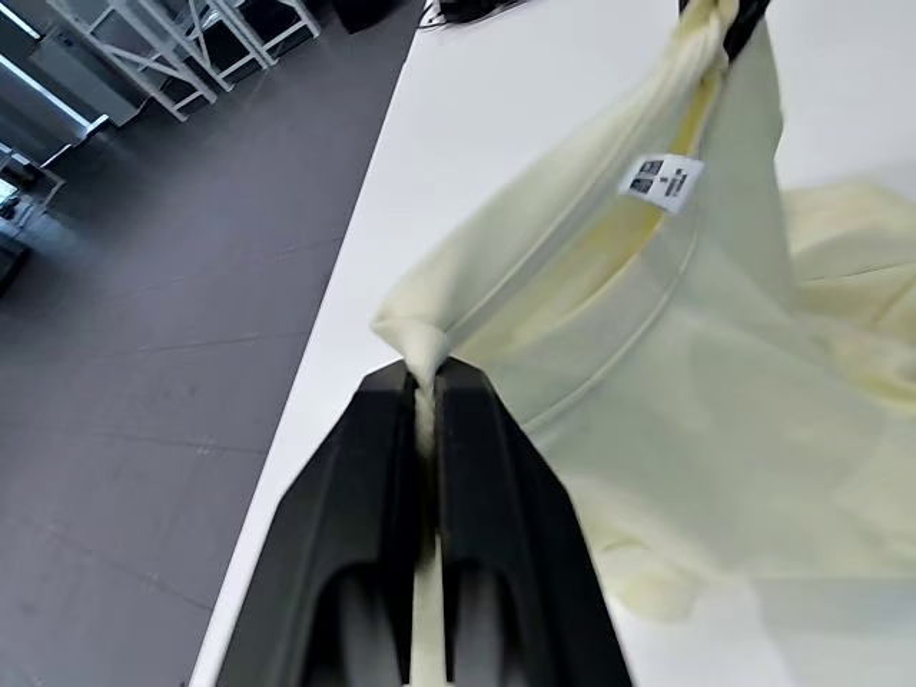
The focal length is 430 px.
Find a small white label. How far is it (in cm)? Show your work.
Position in the image: (663, 179)
Opposite edges: (651, 201), (670, 155)
Span in pixels = √((670 − 651)² + (201 − 155)²) = 50 px
Real span ≈ 1.4 cm
Distance from the camera = focal length × real span ÷ span in pixels = 430 × 1.4 ÷ 50 = 12.0 cm
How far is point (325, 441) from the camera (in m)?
0.07
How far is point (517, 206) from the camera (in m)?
0.11
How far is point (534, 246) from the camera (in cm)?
10.3
